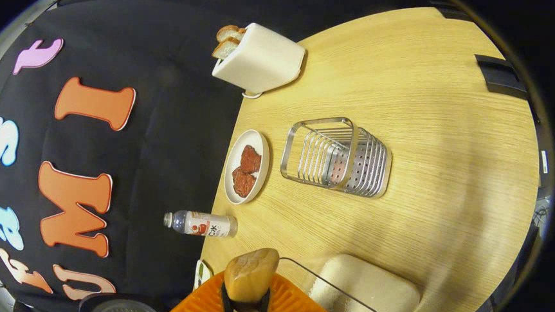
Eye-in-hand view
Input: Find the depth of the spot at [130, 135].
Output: Judging by eye, the spot at [130, 135] is 21.2 in from the camera.
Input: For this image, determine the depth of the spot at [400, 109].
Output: The camera is separated from the spot at [400, 109] by 8.9 in.
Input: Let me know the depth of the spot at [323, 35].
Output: The z-distance from the camera to the spot at [323, 35] is 15.4 in.
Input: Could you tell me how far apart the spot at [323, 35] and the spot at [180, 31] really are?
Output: The segment joining the spot at [323, 35] and the spot at [180, 31] has a length of 21.0 in.
